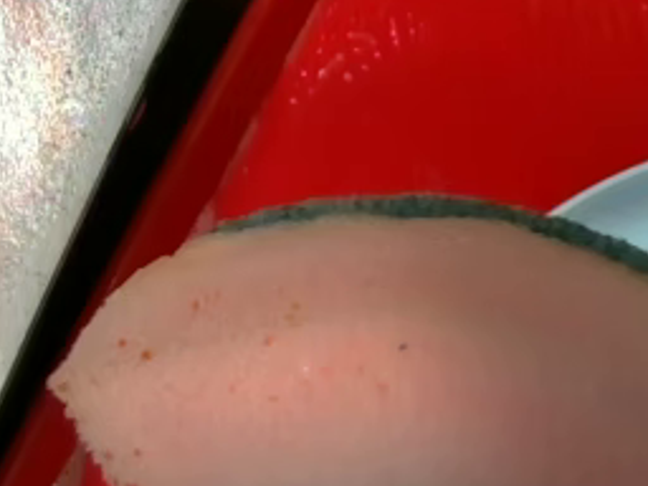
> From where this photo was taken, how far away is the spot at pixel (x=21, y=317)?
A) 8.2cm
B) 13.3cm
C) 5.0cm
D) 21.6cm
D
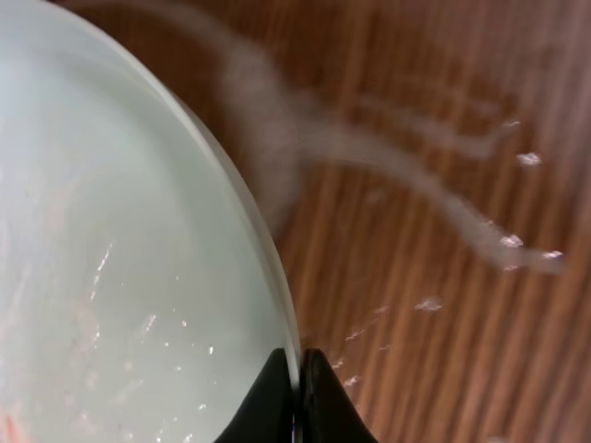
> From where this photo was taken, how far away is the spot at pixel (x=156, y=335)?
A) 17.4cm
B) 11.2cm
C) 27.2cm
B
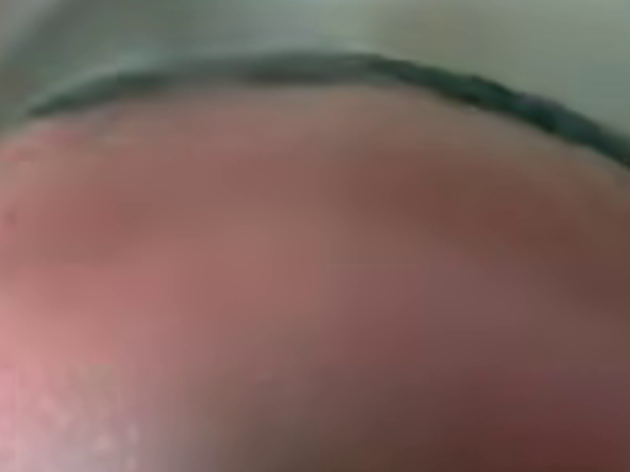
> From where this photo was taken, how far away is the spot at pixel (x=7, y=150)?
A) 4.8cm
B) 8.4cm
B
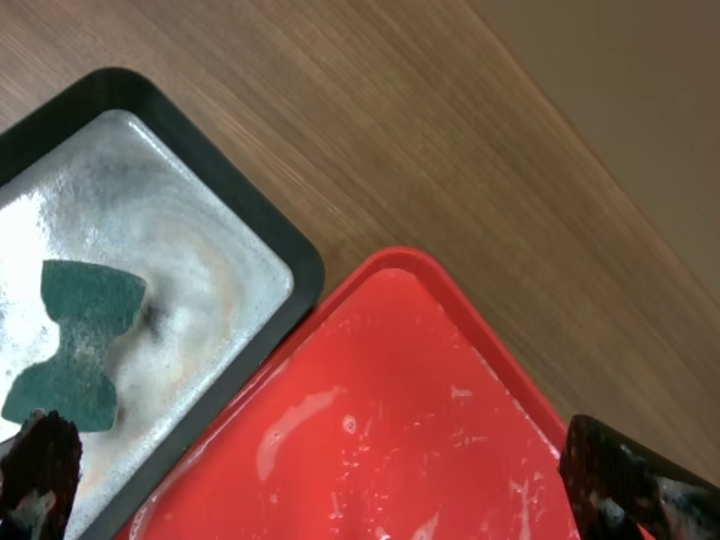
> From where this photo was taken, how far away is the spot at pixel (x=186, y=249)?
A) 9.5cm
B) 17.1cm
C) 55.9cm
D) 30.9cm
D
